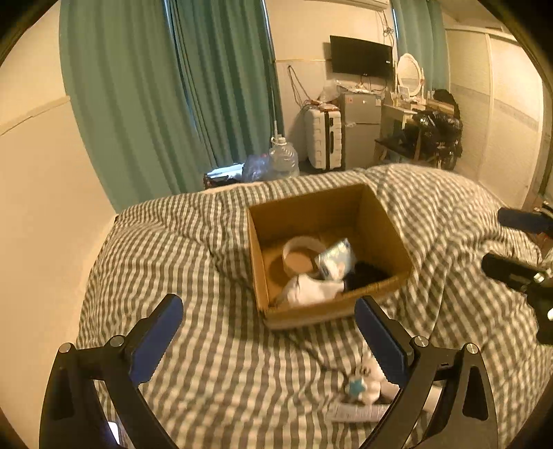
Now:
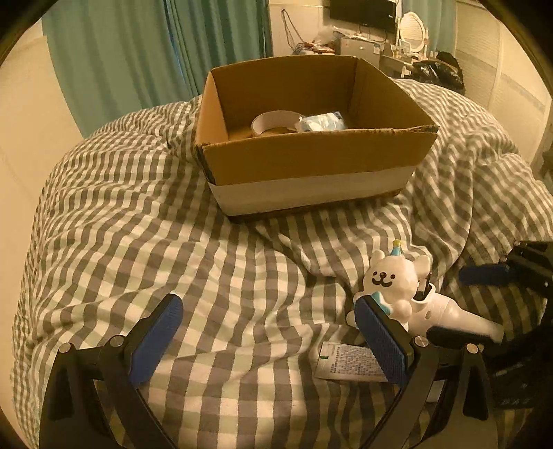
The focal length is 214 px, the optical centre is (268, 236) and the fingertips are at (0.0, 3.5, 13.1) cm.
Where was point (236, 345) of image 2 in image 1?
[286, 408]
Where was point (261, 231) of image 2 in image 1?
[292, 338]
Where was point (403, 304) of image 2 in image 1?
[373, 385]
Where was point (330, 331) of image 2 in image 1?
[333, 397]
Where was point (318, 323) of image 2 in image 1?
[327, 394]
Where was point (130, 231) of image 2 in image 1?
[215, 350]
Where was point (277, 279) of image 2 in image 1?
[304, 370]
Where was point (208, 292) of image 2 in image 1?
[270, 384]
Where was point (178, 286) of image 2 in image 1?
[254, 383]
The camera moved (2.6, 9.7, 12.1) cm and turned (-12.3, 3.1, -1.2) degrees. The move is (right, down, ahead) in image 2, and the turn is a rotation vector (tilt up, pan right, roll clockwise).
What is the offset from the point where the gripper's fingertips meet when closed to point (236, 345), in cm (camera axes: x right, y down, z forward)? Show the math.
Match in image 1: (286, 408)
Lens distortion: too large to triangulate
Estimated depth ≈ 11.9 cm
Right of the camera ≈ -2.0 cm
Down from the camera ≈ 6.8 cm
Offset = (right, down, depth) - fingertips = (-2.0, 6.8, 11.9) - (0.0, 3.5, 13.1) = (-2.0, 3.3, -1.2) cm
Would the fingertips close on that exact spot? no
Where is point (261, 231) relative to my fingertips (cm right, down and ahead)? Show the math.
Match in image 1: (292, 338)
Lens distortion: too large to triangulate
Estimated depth ≈ 21.5 cm
Right of the camera = (x - centre x) · depth / focal length = (261 - 268) · 21.5 / 214 = -0.7 cm
Down from the camera = (y - centre y) · depth / focal length = (231 - 236) · 21.5 / 214 = -0.5 cm
Offset = (right, down, depth) - fingertips = (-0.7, -0.5, 21.5) - (0.0, 3.5, 13.1) = (-0.7, -4.0, 8.4) cm
Would the fingertips close on that exact spot? no
